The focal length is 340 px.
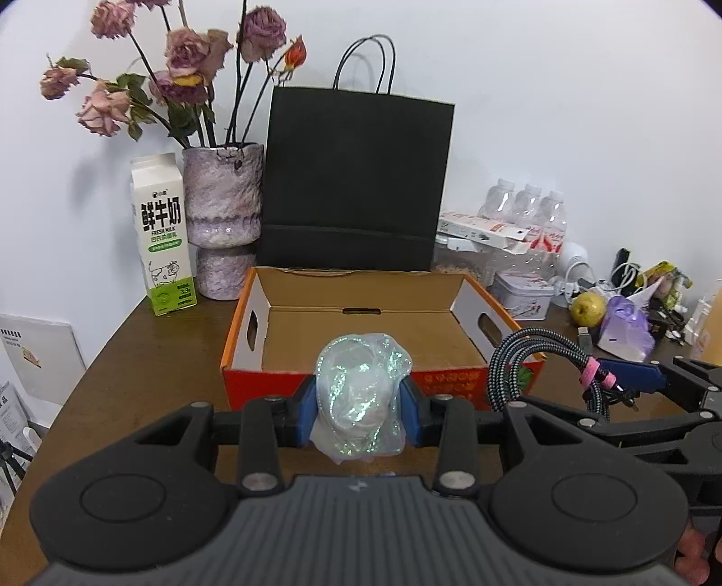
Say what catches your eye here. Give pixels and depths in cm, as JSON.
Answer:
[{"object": "milk carton", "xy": [163, 235], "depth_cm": 40.1}, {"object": "brown wooden table", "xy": [135, 374], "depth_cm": 32.9}, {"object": "iridescent plastic bag", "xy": [358, 403], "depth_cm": 13.3}, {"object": "red cardboard box", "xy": [456, 381], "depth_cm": 30.5}, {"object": "black paper bag", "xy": [356, 180], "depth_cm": 43.7}]

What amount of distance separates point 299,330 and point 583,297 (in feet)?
1.63

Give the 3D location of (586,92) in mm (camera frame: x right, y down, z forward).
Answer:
(459, -420, 465)

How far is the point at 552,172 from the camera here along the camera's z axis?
1.804ft

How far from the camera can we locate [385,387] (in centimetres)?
13.8

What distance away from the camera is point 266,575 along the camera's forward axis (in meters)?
0.04

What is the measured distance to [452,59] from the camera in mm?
447

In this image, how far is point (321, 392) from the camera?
0.13 metres

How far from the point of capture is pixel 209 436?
83 millimetres

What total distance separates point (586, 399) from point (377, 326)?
327mm

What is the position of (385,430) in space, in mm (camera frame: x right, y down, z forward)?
(11, 54, 131)

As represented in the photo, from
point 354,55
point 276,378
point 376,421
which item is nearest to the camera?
point 376,421

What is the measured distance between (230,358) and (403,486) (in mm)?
254

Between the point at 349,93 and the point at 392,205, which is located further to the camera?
the point at 392,205

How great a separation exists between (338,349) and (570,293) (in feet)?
2.03

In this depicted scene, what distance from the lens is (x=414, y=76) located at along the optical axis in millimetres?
462

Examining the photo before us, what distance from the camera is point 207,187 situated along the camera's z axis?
0.41 meters

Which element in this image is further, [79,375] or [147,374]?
[79,375]
